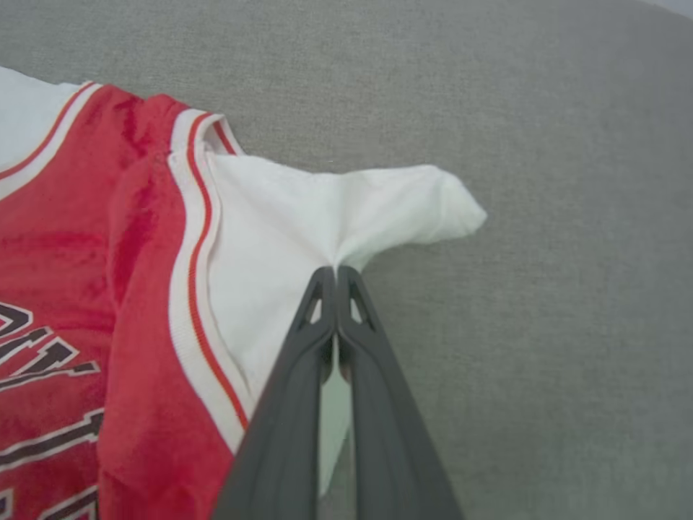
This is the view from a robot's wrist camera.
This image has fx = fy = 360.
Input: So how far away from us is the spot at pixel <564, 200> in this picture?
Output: 20.5 cm
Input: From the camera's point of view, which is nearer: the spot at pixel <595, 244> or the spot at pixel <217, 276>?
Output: the spot at pixel <217, 276>
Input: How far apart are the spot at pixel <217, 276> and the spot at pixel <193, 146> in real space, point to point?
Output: 7.3 cm
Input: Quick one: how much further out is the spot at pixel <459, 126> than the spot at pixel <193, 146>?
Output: 4.0 cm
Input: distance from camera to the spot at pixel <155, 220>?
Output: 16.4 cm
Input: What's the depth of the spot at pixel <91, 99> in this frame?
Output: 18.5 cm
